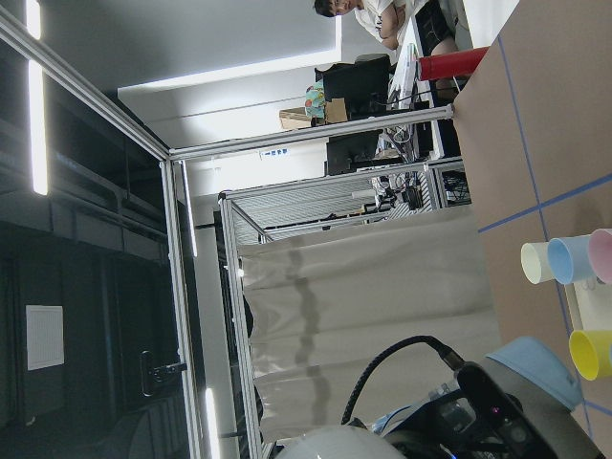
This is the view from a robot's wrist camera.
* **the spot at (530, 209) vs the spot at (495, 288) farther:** The spot at (495, 288).
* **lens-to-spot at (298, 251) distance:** 1930 mm.
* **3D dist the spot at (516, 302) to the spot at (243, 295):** 1156 mm.
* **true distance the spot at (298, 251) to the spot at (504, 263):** 949 mm.
